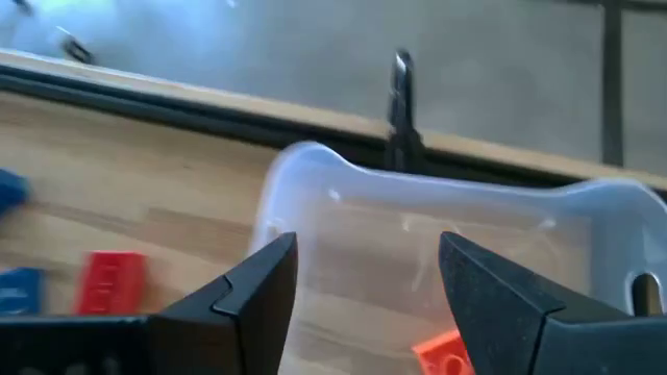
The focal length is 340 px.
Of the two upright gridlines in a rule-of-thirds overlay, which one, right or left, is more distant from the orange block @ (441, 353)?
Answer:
left
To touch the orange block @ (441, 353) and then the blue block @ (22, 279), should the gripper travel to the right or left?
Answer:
left
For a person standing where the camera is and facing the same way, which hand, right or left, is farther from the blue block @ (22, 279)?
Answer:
right
